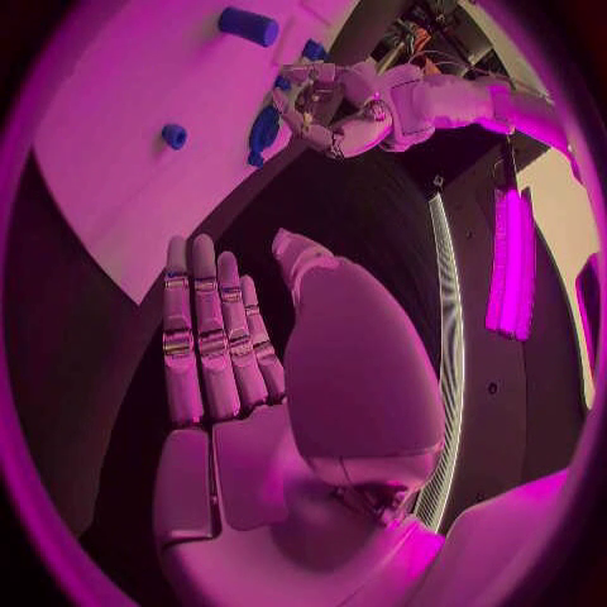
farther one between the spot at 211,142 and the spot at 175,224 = spot at 175,224
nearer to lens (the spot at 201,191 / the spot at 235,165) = spot at 201,191
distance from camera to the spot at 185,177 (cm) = 13.0
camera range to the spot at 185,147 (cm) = 10.5
